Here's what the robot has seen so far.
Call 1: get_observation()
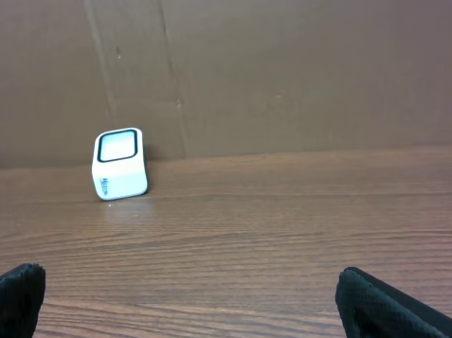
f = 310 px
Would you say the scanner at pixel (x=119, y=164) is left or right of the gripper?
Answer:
left
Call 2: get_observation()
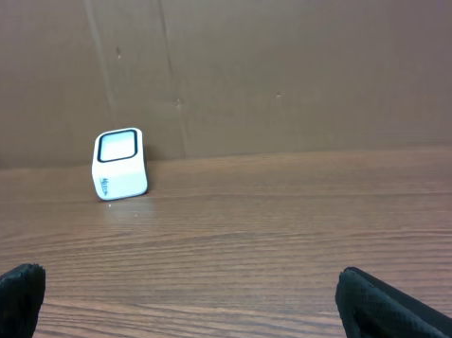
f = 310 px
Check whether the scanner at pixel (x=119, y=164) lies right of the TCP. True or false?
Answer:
false
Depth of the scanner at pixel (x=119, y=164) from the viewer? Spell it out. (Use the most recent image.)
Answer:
fifty-one centimetres
